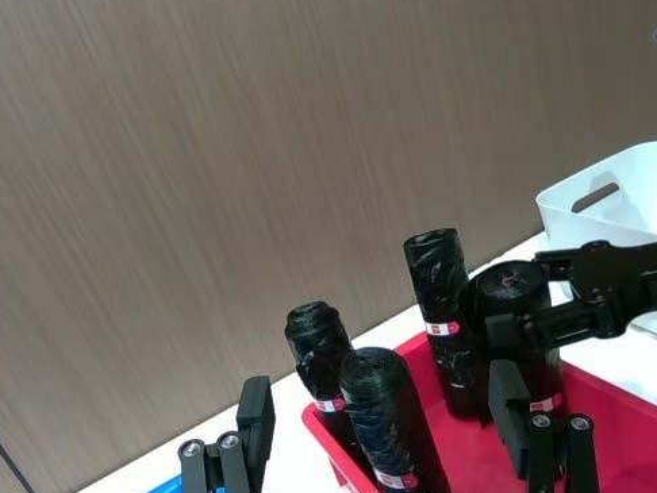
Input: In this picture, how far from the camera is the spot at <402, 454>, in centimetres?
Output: 30.7
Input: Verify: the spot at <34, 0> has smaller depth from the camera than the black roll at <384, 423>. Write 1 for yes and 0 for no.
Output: 0
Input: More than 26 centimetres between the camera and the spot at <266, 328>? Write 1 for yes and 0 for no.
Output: 1
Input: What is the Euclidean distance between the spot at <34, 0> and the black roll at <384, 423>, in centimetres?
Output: 43.5
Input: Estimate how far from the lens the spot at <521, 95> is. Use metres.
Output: 0.655
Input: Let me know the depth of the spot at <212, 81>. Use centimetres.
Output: 51.1
